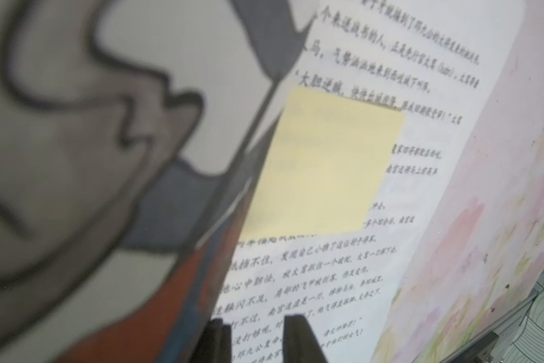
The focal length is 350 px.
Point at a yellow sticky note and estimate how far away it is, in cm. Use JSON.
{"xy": [327, 159], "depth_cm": 12.8}
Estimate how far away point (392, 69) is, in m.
0.129
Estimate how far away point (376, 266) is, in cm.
18.3
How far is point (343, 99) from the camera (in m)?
0.120
